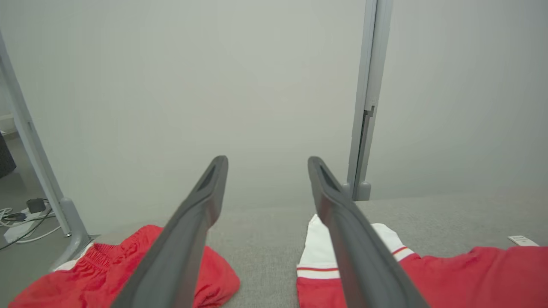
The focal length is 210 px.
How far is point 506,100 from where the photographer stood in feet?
2.068

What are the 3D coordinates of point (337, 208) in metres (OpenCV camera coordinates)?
(0.022, 0.021, 0.074)

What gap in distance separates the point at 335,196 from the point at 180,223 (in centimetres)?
5.5

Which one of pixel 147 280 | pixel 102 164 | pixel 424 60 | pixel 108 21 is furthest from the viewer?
pixel 102 164

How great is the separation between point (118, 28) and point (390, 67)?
73.2 cm

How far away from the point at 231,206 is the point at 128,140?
15.14 inches

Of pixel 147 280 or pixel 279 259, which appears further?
pixel 279 259

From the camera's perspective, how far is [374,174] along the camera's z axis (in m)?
0.712

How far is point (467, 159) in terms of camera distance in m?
0.704

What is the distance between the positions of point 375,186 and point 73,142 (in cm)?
98.3

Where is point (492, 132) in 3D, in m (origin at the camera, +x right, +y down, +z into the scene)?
(0.730, -0.057, 0.669)

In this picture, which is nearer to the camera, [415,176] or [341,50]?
[341,50]

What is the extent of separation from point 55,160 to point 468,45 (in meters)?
1.293

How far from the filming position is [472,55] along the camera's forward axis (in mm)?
578

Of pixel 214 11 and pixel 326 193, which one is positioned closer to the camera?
pixel 326 193

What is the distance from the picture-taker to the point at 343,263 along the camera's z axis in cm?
6.5

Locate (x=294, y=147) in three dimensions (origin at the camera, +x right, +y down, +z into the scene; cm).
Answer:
(6.4, -0.6, 65.8)

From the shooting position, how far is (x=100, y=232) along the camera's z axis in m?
0.746

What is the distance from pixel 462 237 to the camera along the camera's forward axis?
1.034 ft

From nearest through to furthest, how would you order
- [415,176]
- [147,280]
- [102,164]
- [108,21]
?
[147,280]
[108,21]
[102,164]
[415,176]

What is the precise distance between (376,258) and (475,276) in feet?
1.022

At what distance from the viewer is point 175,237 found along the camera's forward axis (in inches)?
2.48

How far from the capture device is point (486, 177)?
0.736 metres
